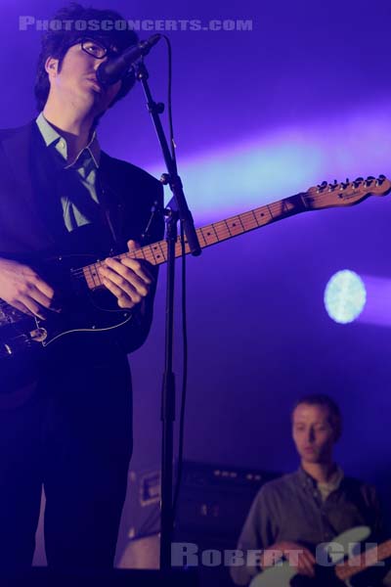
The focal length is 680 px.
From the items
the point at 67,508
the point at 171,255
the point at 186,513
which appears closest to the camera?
the point at 171,255

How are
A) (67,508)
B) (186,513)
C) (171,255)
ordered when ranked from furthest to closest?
1. (186,513)
2. (67,508)
3. (171,255)

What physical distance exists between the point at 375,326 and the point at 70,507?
169 cm

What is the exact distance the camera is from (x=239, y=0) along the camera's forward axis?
330 centimetres

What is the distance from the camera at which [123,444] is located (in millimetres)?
2631

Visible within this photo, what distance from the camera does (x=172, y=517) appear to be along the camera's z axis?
1992mm

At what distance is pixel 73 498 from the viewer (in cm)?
250

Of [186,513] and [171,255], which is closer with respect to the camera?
[171,255]

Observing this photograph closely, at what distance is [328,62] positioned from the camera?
10.8 ft

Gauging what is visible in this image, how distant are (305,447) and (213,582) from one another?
2.36 ft

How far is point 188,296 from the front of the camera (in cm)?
338

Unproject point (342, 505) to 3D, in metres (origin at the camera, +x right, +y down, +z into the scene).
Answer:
(0.66, 0.94, 3.02)

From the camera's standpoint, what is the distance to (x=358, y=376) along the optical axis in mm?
3301

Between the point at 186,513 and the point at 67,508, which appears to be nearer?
the point at 67,508

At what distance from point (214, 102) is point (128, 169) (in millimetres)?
644

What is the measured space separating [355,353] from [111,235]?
1.37m

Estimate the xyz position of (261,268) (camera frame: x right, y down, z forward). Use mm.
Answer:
(327, -124, 3355)

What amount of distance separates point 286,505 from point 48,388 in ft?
3.97

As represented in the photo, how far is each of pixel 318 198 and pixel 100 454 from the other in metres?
1.27

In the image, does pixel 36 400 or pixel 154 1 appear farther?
pixel 154 1

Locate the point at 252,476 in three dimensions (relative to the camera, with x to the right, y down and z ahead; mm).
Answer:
(257, 825, 3047)

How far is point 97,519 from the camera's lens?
2.54m

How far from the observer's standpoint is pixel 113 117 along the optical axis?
3250 mm
